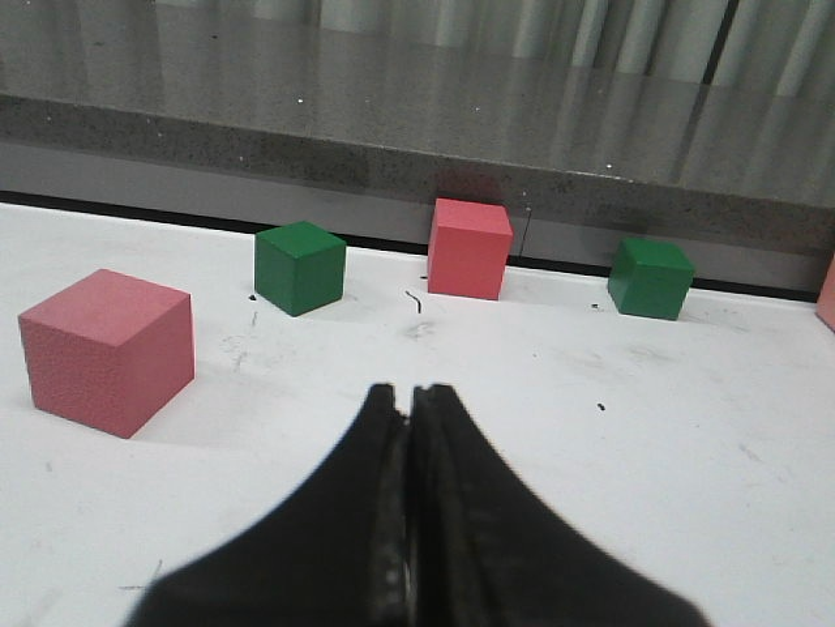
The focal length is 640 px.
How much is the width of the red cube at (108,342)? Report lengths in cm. Probably around 9.4 cm.
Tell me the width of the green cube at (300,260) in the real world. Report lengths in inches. Around 2.6 in across.
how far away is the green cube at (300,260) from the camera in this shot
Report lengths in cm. Roughly 44.6 cm.
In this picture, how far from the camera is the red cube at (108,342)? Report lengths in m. 0.313 m from the camera.
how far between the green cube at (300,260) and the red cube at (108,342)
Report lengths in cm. About 15.6 cm, straight-line.
